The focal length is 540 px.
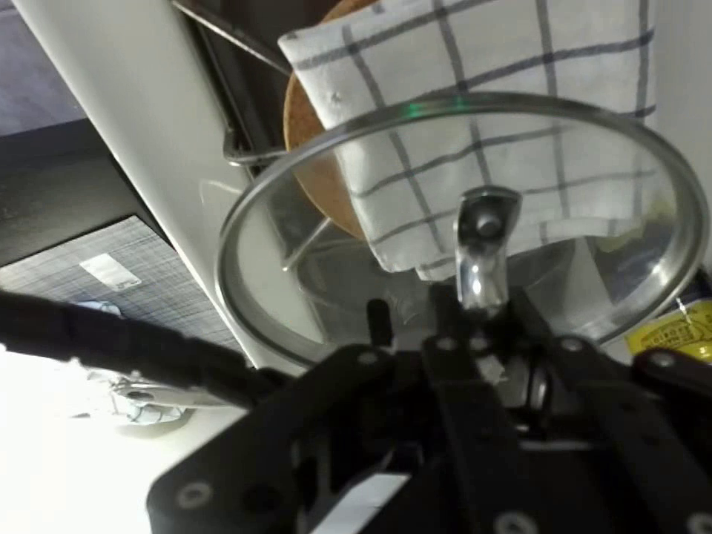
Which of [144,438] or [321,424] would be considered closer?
[321,424]

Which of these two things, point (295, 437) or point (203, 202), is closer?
point (295, 437)

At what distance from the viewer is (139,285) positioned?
0.73m

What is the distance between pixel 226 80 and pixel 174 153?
61 millimetres

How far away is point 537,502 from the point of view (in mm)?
72

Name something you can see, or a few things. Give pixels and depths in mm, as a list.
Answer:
- arched metal handle (482,277): 152 mm

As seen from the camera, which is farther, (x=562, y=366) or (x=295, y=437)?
(x=562, y=366)

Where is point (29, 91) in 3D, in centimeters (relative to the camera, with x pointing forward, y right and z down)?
(138.2, -80.6, -43.4)

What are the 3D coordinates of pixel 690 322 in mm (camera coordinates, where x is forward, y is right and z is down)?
(287, 181, 30)

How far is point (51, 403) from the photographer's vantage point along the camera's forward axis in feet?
2.94

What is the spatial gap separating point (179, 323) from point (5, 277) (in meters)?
0.22

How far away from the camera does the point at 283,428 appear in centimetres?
9.8

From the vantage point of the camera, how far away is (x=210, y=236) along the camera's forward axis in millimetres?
409

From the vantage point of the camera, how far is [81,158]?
58.1 cm

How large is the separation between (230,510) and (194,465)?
0.038ft

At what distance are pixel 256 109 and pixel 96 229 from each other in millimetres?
401

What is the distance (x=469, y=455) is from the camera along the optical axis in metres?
0.08

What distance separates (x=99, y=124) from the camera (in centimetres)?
33.4
